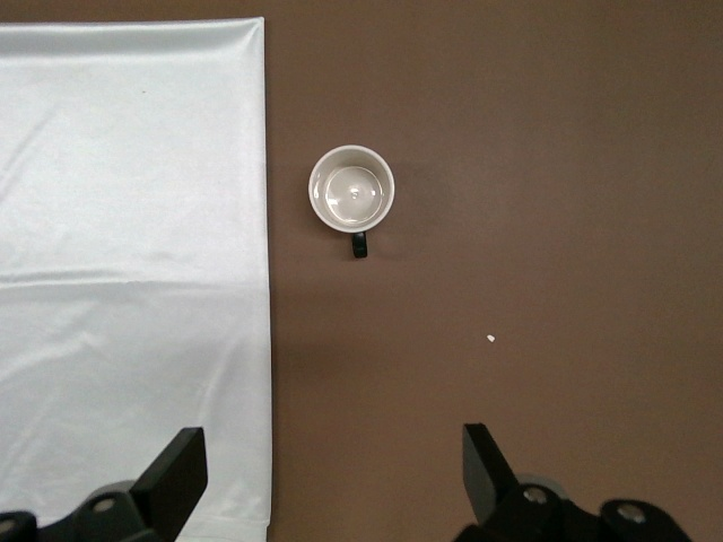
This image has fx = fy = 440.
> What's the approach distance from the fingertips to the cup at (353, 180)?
0.418 m
